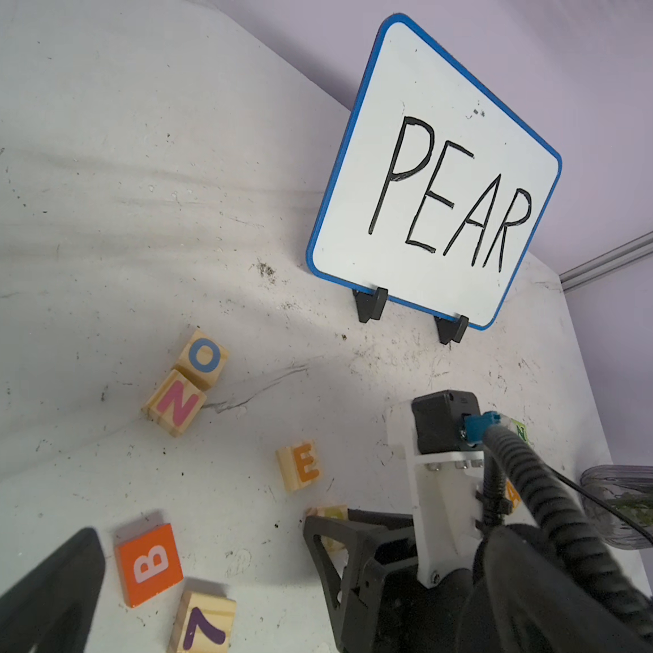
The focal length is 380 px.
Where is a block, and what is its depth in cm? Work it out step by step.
Pixel: (204, 614)
Edge pixels: (174, 622), (230, 635)
Size in pixels = sqrt((230 - 174)^2 + (635 - 622)^2) = 57 px
True size: about 3.3 cm
Distance from the camera = focal length * true size / size in pixels = 380 * 3.3 / 57 = 22.0 cm
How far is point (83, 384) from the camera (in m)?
0.235
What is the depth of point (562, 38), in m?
0.489
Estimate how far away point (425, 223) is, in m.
0.396
